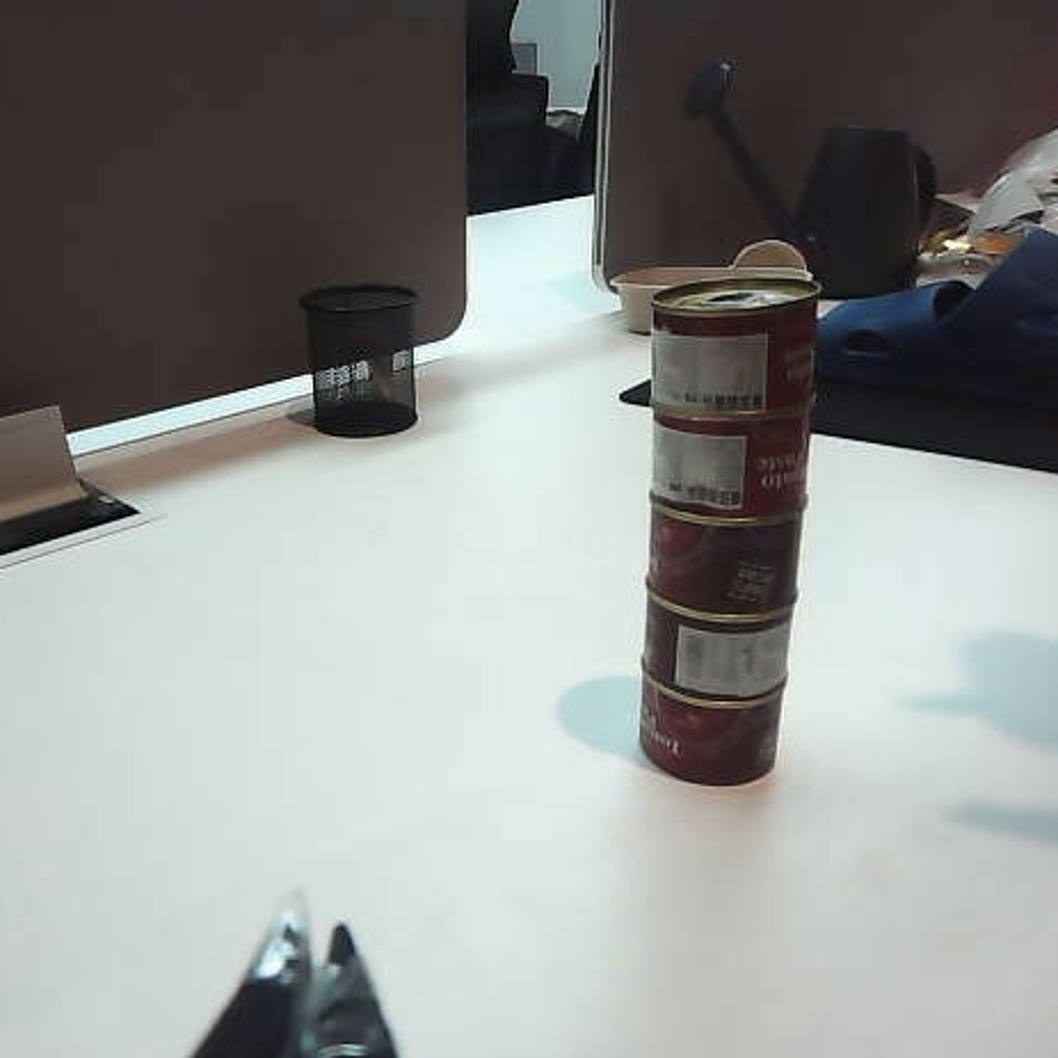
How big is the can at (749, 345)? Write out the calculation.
True size ≈ 4.8 cm
Edges: (654, 345), (812, 345)
Apparent size = 812 − 654 = 158 px
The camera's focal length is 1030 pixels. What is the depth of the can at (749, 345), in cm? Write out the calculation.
Distance = focal length × true size / apparent size = 1030 × 4.8 / 158 = 31.3 cm
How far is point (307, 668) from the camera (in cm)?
48.2
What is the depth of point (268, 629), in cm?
51.9
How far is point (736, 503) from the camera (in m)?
0.34
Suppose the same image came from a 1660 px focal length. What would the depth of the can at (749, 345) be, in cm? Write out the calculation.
Distance = focal length × true size / apparent size = 1660 × 4.8 / 158 = 50.4 cm
